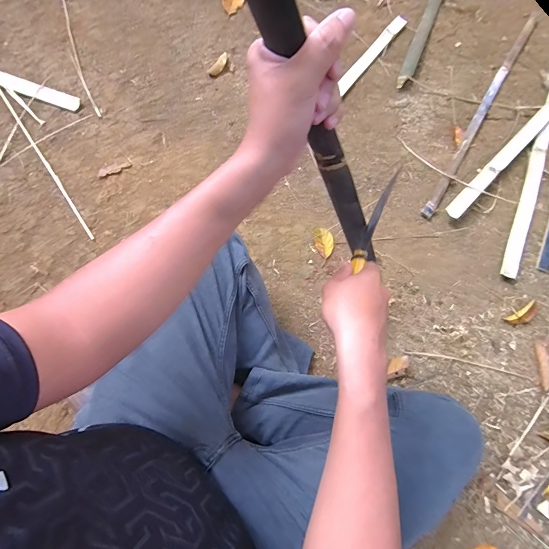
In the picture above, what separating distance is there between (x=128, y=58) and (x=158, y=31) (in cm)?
13.6

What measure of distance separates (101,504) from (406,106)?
110.5 cm

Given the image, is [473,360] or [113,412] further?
[473,360]

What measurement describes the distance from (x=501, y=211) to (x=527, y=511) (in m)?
0.668

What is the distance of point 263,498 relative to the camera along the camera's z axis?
425 millimetres

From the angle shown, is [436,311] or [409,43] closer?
[436,311]

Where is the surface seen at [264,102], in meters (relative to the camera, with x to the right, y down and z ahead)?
(-0.008, -0.138, 0.268)

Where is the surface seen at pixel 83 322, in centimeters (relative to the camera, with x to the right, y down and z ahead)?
(-16.6, 4.2, 28.5)

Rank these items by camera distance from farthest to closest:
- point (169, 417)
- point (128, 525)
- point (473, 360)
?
point (473, 360), point (169, 417), point (128, 525)

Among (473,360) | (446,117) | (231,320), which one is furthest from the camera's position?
(446,117)

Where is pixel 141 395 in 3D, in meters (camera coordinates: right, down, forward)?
(-0.193, 0.176, 0.472)

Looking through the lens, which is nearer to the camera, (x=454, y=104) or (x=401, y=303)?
(x=401, y=303)

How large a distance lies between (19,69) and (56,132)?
274 millimetres

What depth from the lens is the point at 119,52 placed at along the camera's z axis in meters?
1.040

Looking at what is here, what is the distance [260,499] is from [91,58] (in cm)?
125.5

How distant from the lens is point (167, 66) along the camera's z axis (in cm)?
102.2

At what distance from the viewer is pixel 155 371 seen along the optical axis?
487 mm

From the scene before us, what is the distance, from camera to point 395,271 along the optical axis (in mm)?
796

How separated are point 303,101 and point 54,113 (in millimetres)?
1013

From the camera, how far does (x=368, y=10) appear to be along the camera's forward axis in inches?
43.71

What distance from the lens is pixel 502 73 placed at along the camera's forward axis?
3.271 feet

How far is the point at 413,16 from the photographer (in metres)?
1.084

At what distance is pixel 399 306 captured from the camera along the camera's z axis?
2.523 feet
